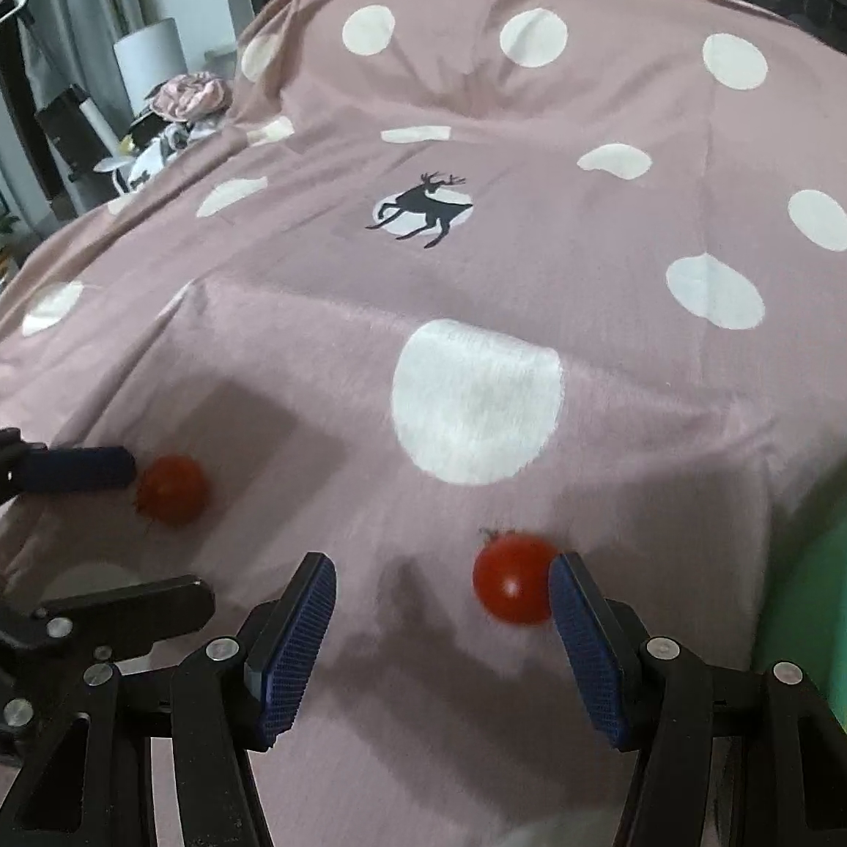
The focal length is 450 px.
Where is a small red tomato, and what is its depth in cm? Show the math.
Pixel: (511, 572)
Edge pixels: (508, 622), (519, 532)
Span in pixels = √((519 − 508)² + (622 − 532)²) = 91 px
True span ≈ 2.8 cm
Depth = focal length × true span / span in pixels = 450 × 2.8 / 91 = 13.8 cm
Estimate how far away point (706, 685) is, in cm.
6.1
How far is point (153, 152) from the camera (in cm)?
45.3
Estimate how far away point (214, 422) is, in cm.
18.7
